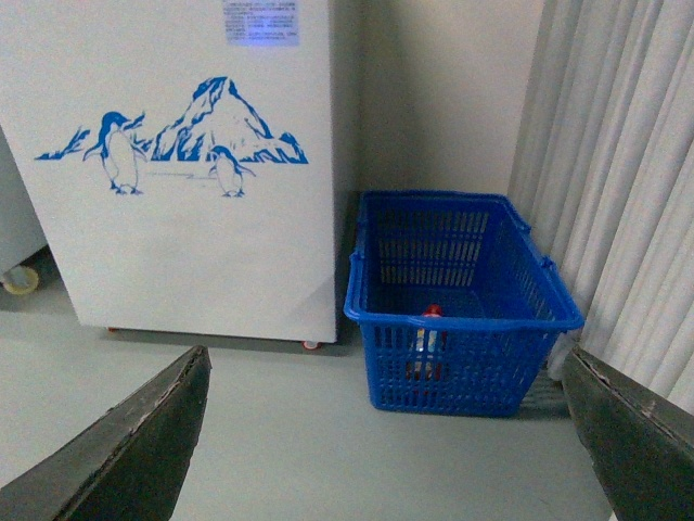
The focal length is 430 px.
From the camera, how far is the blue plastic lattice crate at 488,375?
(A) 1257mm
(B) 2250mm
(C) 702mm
(C) 702mm
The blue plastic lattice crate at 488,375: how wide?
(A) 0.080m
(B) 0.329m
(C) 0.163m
(B) 0.329m
